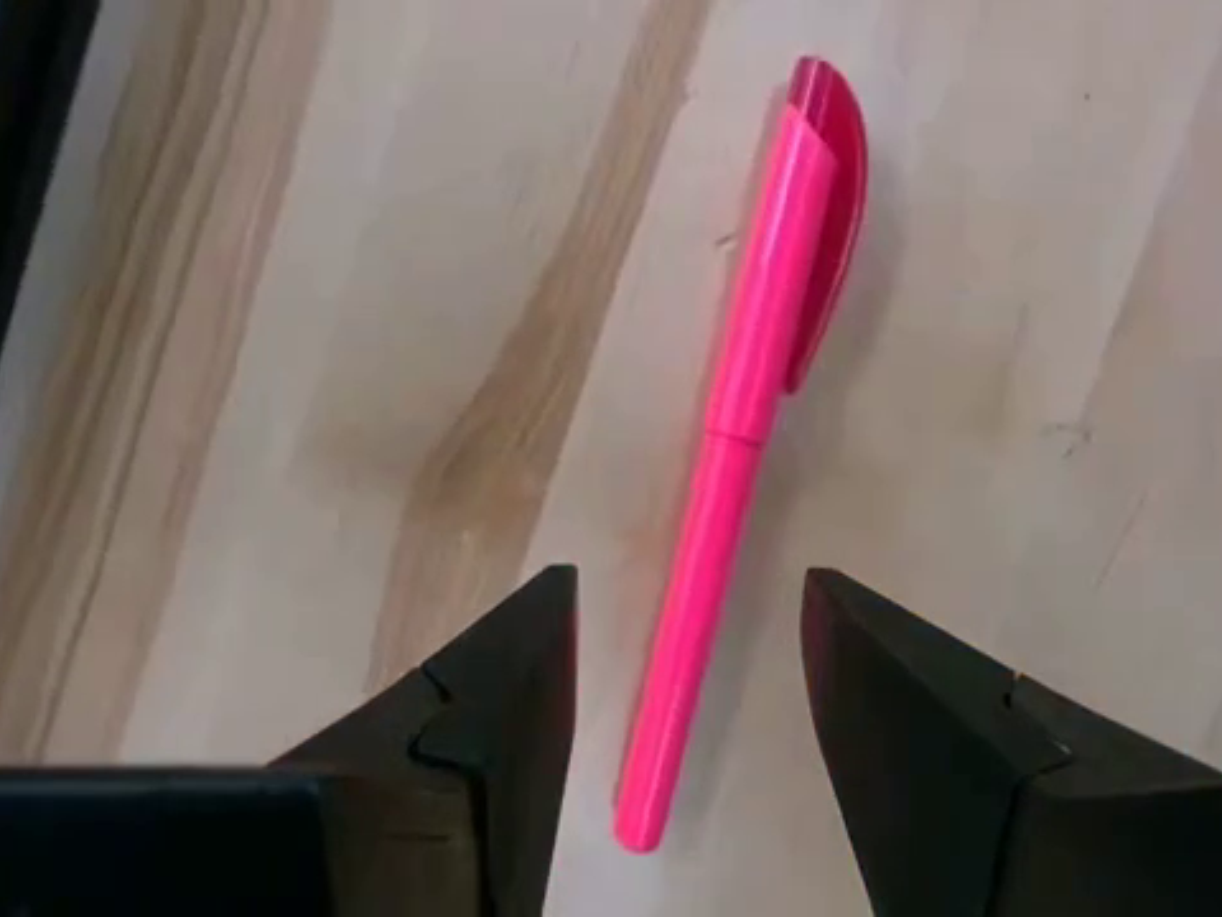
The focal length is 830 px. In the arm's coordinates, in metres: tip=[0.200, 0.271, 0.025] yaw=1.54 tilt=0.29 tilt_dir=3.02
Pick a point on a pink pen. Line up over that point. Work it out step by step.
Pink pen: pixel (739, 439)
Spot straight below the gripper: (685, 566)
Error right in the picture: about 0.009 m
Error up in the picture: about 0.021 m
Picture right, in the arm's axes = (cos(yaw), sin(yaw)) = (cos(1.54), sin(1.54)) = (0.031, 1.000)
Picture up, in the arm's axes = (-sin(yaw), cos(yaw)) = (-1.000, 0.031)
Move = error right * picture right + error up * picture up = 0.009 * (0.031, 1.000) + 0.021 * (-1.000, 0.031) = (-0.021, 0.010) m
Goal = tip + move = (0.200, 0.271) + (-0.021, 0.010) = (0.179, 0.281) m
Length of the move = sqrt((-0.021)^2 + 0.010^2) = 0.023 m
Lined up before moving (within 0.02 m)? 0.023 >= 0.02, so no
